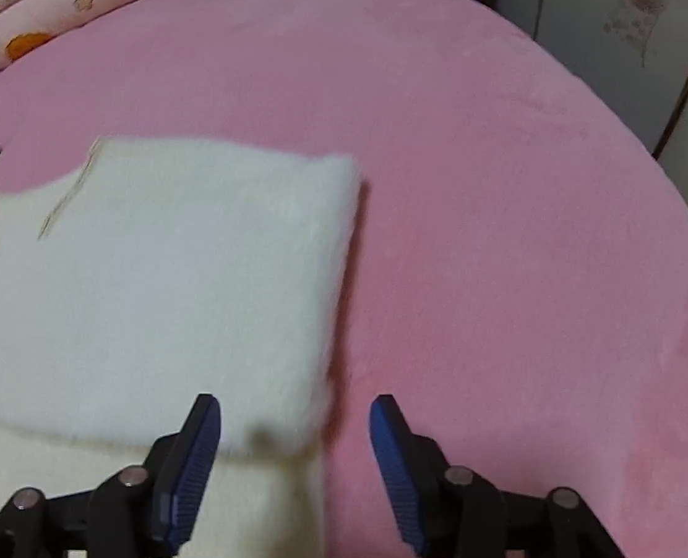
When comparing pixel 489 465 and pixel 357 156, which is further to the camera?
pixel 357 156

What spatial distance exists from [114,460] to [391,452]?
15.6 cm

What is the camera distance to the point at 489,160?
269 millimetres

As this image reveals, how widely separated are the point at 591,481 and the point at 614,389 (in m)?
0.053

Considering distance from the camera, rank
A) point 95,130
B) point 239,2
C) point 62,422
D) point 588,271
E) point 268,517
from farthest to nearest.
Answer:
point 239,2
point 95,130
point 588,271
point 62,422
point 268,517

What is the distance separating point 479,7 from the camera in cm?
49.5

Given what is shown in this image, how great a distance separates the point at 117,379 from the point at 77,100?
49.6 cm

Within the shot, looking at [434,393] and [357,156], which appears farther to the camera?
[357,156]

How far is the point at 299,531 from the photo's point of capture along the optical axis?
140 mm

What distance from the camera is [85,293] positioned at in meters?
0.218

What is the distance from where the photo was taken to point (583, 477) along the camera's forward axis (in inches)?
5.63

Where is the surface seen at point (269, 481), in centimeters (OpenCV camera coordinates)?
(-3.2, 9.2, 15.3)

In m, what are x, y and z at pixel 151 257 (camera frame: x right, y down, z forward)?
(-0.126, -0.015, 0.228)

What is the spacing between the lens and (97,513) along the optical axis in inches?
2.04

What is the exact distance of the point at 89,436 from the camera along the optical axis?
6.42 inches

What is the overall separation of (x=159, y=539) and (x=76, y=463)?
0.161 metres

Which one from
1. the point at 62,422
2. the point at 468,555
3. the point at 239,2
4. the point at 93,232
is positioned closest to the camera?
the point at 468,555

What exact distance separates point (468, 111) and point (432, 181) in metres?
0.112

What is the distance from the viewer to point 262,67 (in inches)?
15.12

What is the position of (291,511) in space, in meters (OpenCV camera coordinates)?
(-0.021, 0.104, 0.145)

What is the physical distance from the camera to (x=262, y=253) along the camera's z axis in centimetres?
21.8

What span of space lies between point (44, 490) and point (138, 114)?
39.2 centimetres

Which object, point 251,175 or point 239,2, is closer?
point 251,175
